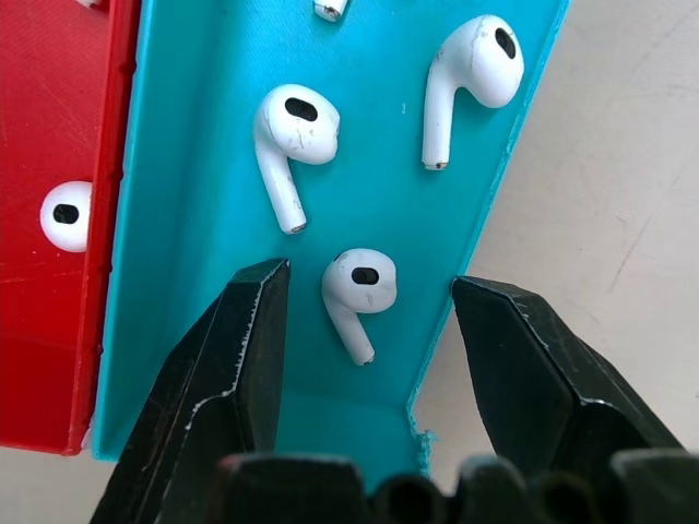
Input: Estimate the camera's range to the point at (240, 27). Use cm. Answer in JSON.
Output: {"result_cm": 8.9}
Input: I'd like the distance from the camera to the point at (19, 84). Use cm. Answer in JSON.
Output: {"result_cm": 8.9}
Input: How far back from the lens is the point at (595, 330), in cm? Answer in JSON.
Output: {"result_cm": 12.0}
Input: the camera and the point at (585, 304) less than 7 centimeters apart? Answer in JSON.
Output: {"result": false}
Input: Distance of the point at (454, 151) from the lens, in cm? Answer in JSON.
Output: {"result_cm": 9.8}
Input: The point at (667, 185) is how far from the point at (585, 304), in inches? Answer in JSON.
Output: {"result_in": 1.4}
